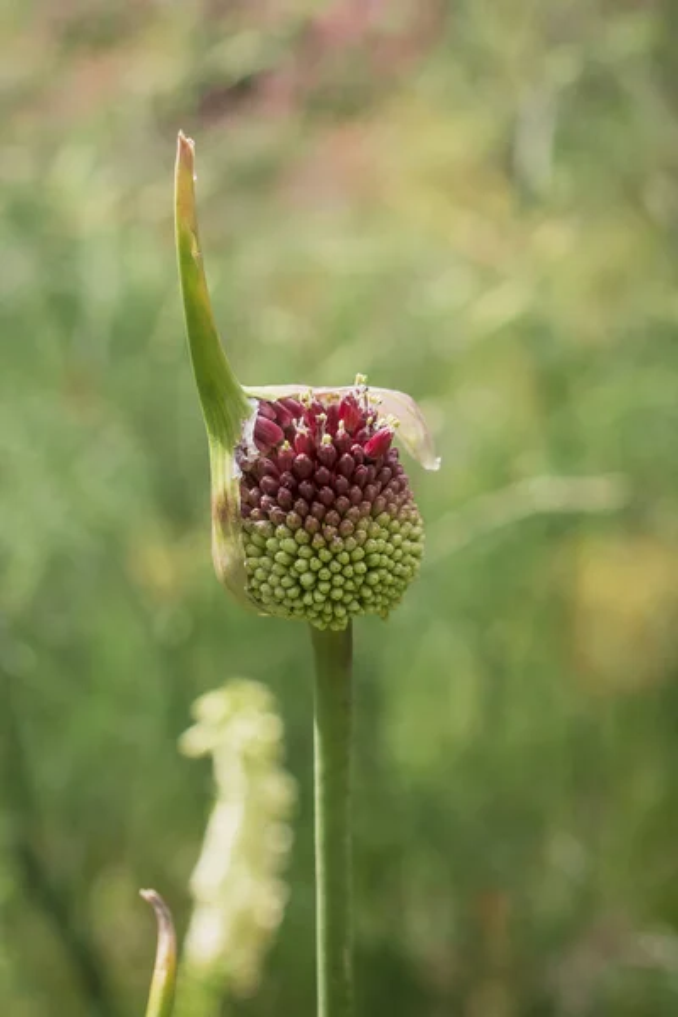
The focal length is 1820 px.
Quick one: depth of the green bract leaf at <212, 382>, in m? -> 0.254 m
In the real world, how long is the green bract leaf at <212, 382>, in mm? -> 66 mm
